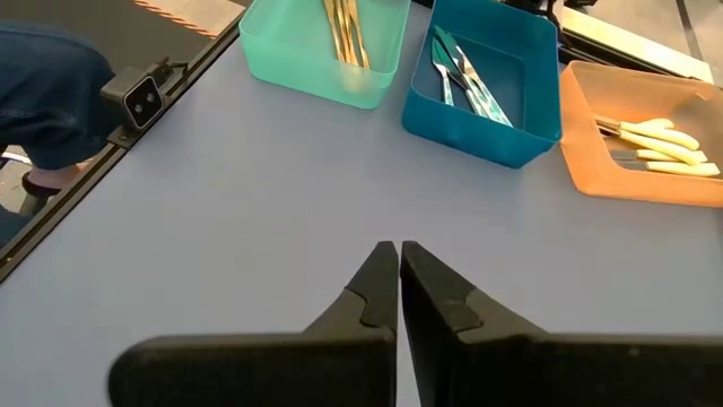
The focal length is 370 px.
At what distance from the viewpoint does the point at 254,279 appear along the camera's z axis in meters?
0.34

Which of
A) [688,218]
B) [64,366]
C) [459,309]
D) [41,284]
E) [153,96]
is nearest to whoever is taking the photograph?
[459,309]

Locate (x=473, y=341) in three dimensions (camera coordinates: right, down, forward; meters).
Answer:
(0.017, 0.021, 0.056)

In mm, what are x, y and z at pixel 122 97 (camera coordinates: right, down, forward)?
(-224, -100, 343)

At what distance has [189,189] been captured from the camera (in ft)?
1.22

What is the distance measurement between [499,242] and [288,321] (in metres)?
0.24

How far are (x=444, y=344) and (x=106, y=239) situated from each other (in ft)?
1.19

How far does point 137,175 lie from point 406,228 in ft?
0.92

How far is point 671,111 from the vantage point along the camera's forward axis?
1.899 ft

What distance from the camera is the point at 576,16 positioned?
68.7 cm

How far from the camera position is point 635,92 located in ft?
1.80

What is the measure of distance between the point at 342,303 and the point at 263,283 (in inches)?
11.27

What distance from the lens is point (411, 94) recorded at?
417 millimetres

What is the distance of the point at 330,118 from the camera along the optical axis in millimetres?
453

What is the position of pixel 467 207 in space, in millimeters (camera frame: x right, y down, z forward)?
(123, 4, 425)

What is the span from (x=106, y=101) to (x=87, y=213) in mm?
107

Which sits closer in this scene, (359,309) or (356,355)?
(356,355)

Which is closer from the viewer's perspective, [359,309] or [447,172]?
[359,309]

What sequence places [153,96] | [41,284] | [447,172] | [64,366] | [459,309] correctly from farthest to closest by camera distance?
[447,172], [153,96], [41,284], [64,366], [459,309]

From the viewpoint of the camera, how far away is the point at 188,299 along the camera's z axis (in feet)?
1.04

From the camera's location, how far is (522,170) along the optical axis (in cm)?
47.2

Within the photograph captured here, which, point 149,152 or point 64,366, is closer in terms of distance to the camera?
point 64,366

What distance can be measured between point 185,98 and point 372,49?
0.27 meters
